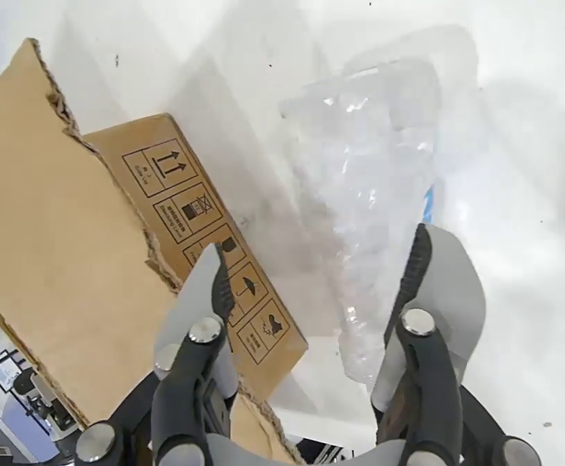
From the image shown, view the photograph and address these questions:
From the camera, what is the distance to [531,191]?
13.2 cm

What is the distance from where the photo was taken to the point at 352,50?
154 millimetres

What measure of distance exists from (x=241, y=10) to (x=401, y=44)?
92mm

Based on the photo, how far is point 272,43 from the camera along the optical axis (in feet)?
0.588

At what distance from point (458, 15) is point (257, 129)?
128mm

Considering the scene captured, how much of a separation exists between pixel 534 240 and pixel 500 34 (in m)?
0.089

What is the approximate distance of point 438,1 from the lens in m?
0.124

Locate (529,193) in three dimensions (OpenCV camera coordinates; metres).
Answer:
(0.107, -0.018, 0.133)

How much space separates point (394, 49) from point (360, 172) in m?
0.061

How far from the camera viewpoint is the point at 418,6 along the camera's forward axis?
5.06 inches

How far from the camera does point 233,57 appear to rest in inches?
7.86

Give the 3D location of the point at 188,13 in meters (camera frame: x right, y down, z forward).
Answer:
(-0.057, -0.131, 0.204)

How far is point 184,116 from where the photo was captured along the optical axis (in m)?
0.253

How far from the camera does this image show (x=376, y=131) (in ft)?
0.535

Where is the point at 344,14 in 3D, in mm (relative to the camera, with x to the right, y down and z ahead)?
(27, -99, 149)

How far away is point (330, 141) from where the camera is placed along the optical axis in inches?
7.04
